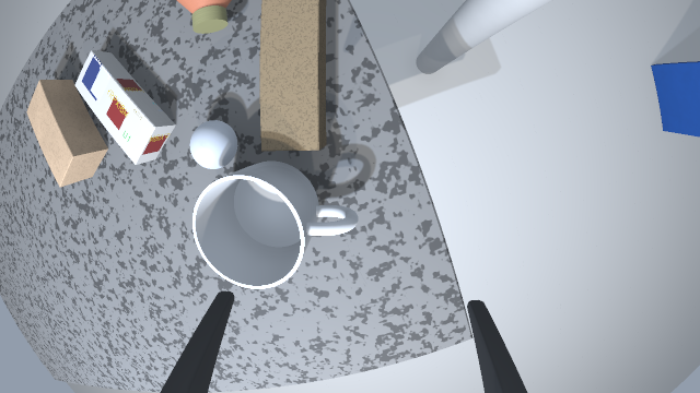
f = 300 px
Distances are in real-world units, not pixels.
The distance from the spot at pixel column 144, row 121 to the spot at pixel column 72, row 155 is 104 millimetres.
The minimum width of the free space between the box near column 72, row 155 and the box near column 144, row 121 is 31 millimetres.
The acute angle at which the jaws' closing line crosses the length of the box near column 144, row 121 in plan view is 42°.
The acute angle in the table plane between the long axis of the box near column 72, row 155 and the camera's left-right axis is 52°.
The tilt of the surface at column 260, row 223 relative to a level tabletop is 0°.
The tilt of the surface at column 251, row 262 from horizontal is 89°.
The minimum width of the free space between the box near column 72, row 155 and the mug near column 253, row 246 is 177 millimetres.
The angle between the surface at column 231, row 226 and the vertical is 2°.
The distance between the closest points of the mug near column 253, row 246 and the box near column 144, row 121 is 87 millimetres.
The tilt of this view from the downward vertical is 15°.
